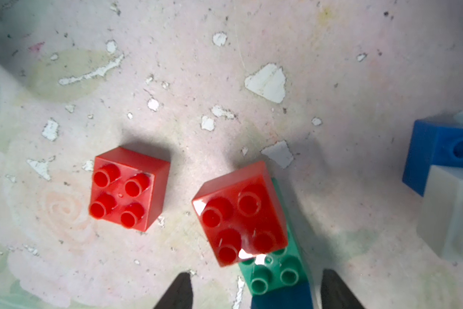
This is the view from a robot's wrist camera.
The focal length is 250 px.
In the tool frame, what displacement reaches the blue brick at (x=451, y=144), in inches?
right 3.3 inches; up 1.5 inches; forward 1.2 inches
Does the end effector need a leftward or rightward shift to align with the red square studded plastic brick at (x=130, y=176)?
left
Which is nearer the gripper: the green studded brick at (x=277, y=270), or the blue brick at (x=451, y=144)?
the green studded brick
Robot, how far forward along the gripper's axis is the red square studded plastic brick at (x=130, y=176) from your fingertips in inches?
~1.7 inches
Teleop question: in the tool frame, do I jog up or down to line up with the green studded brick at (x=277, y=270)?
down
